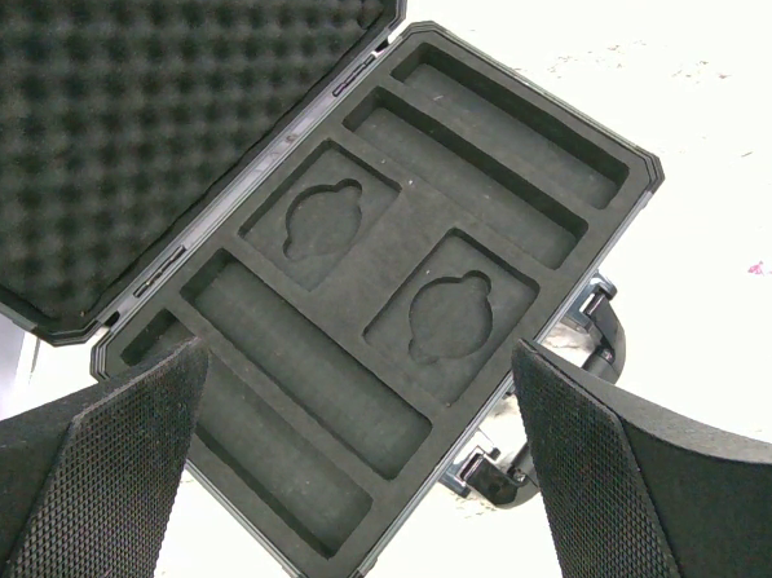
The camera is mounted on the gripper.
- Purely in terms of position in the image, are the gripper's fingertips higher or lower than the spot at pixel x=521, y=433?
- Higher.
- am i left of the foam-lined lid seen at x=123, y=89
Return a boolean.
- False
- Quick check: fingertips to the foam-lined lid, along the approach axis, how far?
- 199 mm.
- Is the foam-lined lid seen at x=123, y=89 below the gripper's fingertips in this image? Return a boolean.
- False.
